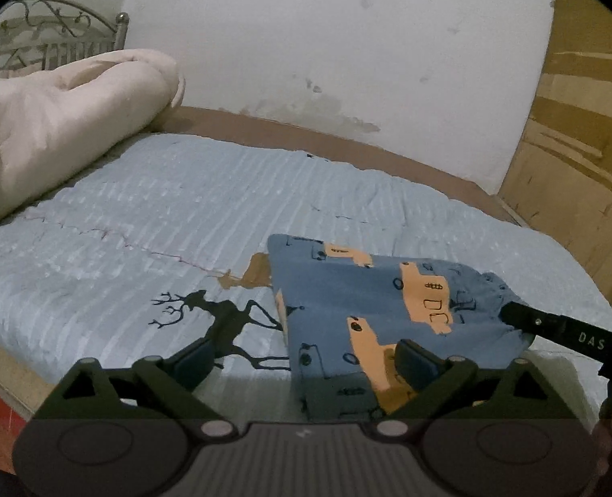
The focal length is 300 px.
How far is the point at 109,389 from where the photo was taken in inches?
2.50

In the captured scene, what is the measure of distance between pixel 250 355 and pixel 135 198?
0.999 ft

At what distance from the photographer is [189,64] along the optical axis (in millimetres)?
1324

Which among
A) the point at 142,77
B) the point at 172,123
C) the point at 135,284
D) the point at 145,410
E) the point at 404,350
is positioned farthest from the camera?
the point at 172,123

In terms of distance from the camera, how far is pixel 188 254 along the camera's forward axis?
0.276 m

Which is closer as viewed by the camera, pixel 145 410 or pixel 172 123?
pixel 145 410

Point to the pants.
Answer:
(355, 309)

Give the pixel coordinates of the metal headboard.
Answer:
[41, 35]

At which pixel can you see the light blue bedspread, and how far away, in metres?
(141, 216), 0.326 metres

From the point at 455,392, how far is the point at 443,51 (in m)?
1.601

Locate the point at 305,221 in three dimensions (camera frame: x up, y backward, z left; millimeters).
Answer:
(37, -406, 0)

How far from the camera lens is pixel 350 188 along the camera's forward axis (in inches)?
22.16

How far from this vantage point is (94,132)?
1.295 ft

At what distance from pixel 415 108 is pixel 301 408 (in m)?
1.505

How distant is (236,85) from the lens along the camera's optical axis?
137.2 centimetres

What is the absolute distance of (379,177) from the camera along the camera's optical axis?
25.98 inches

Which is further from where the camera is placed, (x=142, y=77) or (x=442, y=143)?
(x=442, y=143)

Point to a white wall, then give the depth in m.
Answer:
(343, 63), 1.252 m

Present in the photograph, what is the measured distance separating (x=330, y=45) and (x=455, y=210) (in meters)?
1.136

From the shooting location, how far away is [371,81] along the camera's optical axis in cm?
127.6

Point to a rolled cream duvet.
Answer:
(61, 120)

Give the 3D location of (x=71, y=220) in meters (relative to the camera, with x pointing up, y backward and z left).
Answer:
(0.041, -0.288, 0.295)
